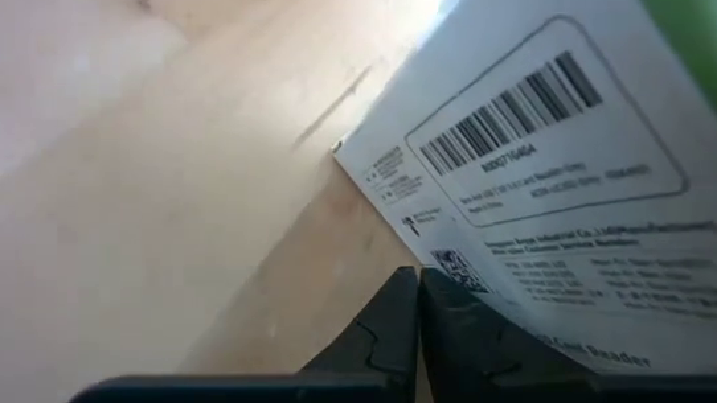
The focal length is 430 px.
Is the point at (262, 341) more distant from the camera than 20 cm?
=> no
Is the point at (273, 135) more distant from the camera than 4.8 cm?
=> yes
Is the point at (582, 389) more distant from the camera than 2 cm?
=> yes
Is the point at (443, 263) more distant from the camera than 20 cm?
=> no
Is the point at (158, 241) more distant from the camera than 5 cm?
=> yes
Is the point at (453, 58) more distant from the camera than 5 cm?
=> yes
